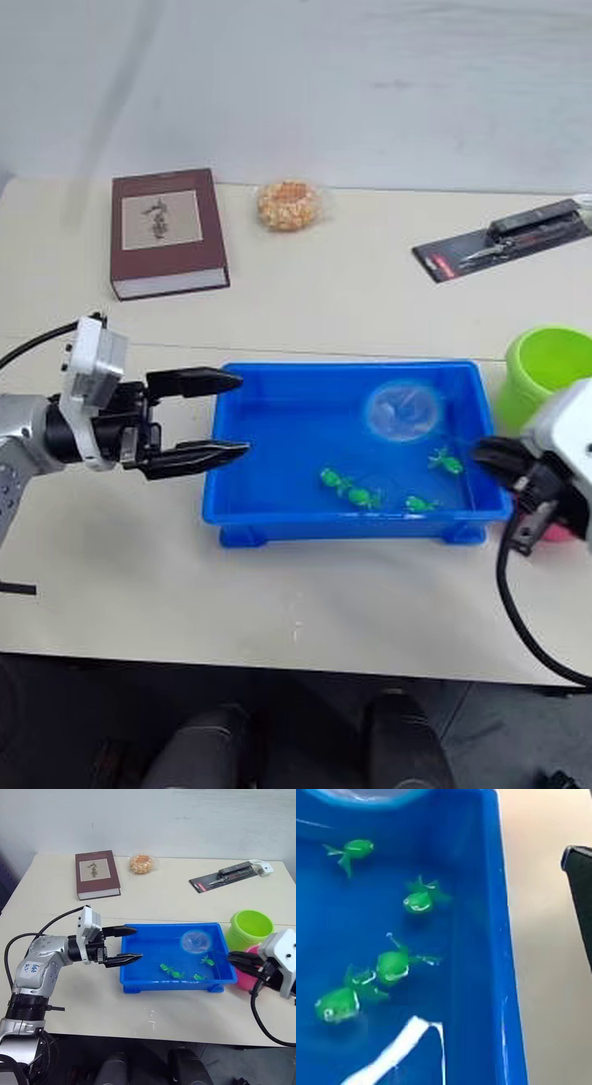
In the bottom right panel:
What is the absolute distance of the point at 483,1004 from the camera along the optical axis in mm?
217

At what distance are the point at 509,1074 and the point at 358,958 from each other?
12.8 cm

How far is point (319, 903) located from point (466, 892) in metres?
0.095

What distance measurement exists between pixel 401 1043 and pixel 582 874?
0.174m

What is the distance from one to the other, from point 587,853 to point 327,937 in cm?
21.6

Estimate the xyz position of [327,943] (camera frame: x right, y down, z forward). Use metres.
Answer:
(-0.069, 0.004, 0.285)

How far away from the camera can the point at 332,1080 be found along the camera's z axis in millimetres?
230

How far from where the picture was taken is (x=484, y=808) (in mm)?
309

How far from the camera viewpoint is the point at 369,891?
0.329 m

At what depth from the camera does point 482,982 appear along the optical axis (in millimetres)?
225

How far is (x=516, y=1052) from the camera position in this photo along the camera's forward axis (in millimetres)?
191

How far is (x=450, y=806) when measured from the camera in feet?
1.086

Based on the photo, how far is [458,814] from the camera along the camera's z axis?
33.4 cm

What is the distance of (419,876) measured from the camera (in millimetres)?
351

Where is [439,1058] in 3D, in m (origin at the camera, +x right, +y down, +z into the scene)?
(-0.003, 0.059, 0.251)

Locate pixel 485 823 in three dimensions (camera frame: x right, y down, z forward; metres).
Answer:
(0.025, -0.069, 0.296)
